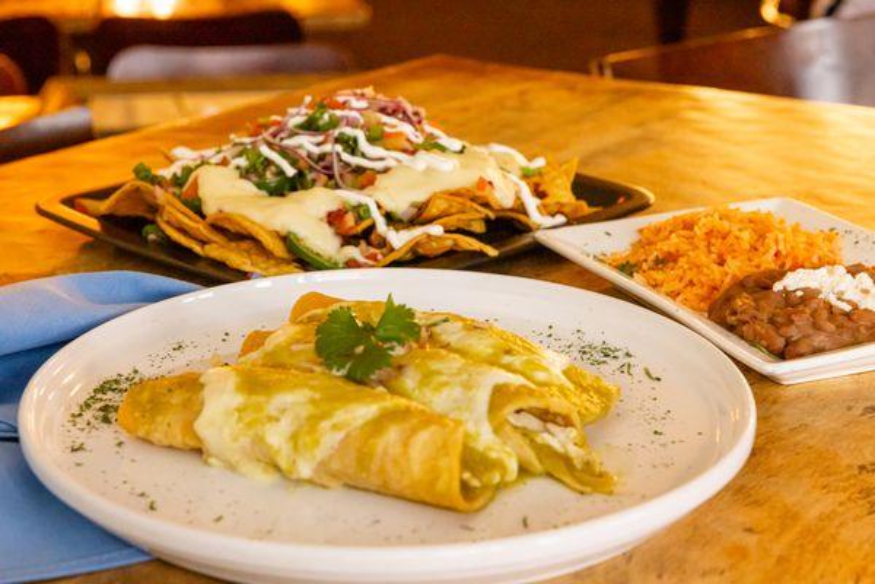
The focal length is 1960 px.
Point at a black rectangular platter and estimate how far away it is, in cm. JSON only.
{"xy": [216, 270], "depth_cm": 99.1}
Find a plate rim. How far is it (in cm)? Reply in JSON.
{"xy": [379, 555], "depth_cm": 67.5}
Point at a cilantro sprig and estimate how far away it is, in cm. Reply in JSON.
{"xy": [363, 340], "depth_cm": 76.4}
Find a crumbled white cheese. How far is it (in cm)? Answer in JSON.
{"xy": [833, 286], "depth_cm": 89.3}
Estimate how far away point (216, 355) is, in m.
0.86
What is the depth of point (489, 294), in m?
0.91
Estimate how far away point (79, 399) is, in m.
0.81
